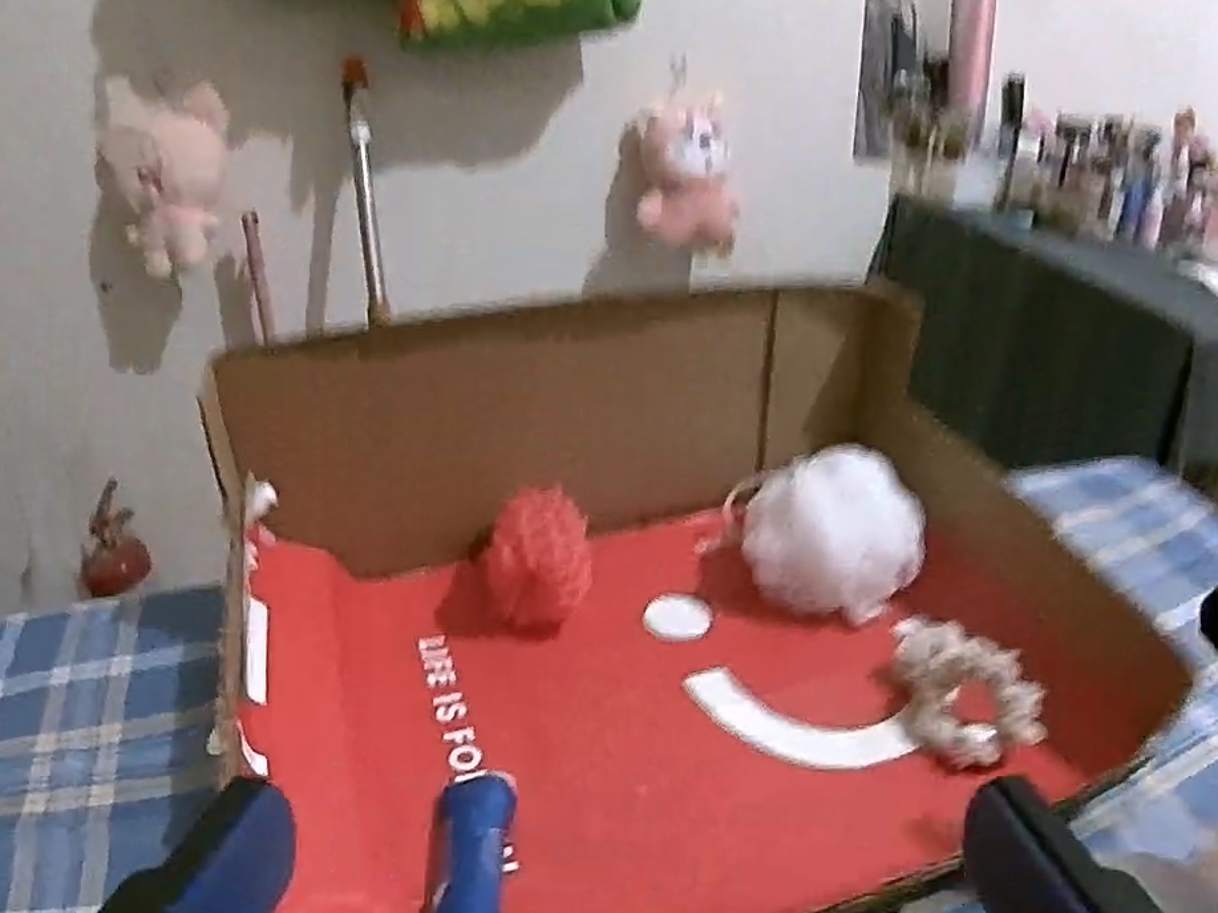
Viewing this photo on a small screen that starts at the top and scrolls down, which of the red pompom or the blue roll comes into view last?
a. the blue roll
b. the red pompom
-> a
Would the blue roll have a smaller row number than the red pompom in an image array where row 0 is the top?
a. no
b. yes
-> a
